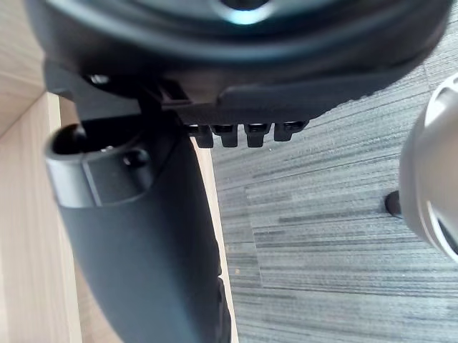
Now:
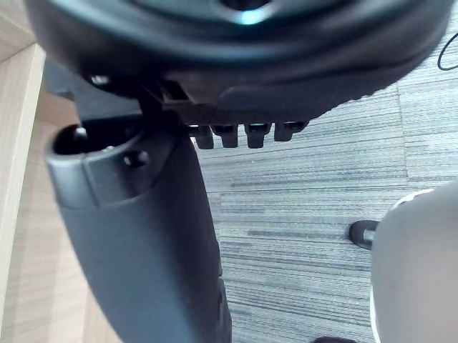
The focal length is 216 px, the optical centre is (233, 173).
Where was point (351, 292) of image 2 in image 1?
[395, 265]
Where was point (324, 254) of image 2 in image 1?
[361, 231]
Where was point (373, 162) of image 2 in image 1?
[399, 126]
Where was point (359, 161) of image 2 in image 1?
[384, 127]
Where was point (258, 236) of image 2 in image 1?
[289, 222]
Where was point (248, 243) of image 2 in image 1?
[281, 231]
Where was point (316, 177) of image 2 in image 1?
[339, 153]
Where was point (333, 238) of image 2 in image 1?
[367, 213]
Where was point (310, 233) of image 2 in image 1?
[343, 212]
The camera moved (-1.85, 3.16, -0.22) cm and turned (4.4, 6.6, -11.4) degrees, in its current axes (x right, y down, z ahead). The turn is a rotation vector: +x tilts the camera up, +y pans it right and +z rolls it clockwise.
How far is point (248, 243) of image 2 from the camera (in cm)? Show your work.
Same point in image 1: (281, 231)
Lens distortion: small
Corrected for the turn = (281, 231) rotated by (-4.4, -6.6, 11.4) degrees = (242, 254)
Disparity in y = 254 - 243 = 11 px
Pixels from centre = 254 - 173 = 81 px
Depth = (focal length * move down - pixels from centre * move ahead) / disparity = (216 * 3.16 - 81 * (-0.22)) / 11 = (682.56 - (-17.82)) / 11 = 700.38 / 11 = 63.7 cm
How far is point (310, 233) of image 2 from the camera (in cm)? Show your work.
Same point in image 1: (343, 212)
Lens distortion: small
Corrected for the turn = (343, 212) rotated by (-4.4, -6.6, 11.4) degrees = (304, 245)
Disparity in y = 245 - 233 = 12 px
Pixels from centre = 245 - 173 = 72 px
Depth = (focal length * move down - pixels from centre * move ahead) / disparity = (216 * 3.16 - 72 * (-0.22)) / 12 = (682.56 - (-15.84)) / 12 = 698.4 / 12 = 58.2 cm
